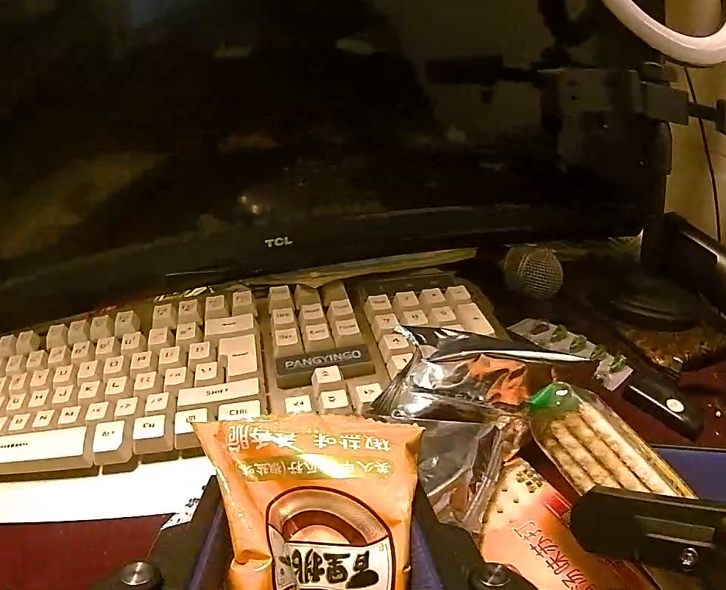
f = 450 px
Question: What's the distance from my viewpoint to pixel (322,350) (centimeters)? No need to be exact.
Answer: 27 cm

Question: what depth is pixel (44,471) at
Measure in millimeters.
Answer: 195 mm

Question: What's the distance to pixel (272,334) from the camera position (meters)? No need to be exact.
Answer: 0.28 m

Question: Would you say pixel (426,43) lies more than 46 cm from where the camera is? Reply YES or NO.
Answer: NO

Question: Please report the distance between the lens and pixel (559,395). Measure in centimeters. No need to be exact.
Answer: 12 cm

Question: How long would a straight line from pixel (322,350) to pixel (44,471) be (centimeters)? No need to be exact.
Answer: 18 cm

